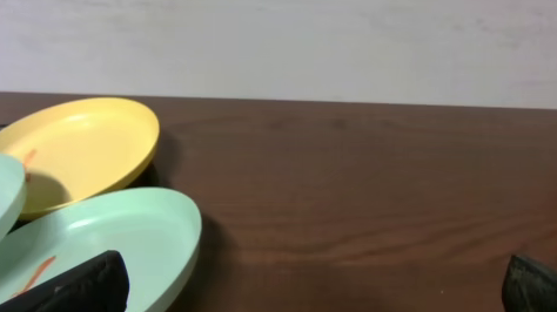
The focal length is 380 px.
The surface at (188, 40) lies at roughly 0.576 metres from the camera.
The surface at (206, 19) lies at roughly 0.560 metres from the camera.
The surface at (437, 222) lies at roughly 0.370 metres from the camera.
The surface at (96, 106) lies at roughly 0.480 metres from the camera.
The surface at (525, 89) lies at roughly 0.622 metres from the camera.
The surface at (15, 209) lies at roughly 0.301 metres from the camera.
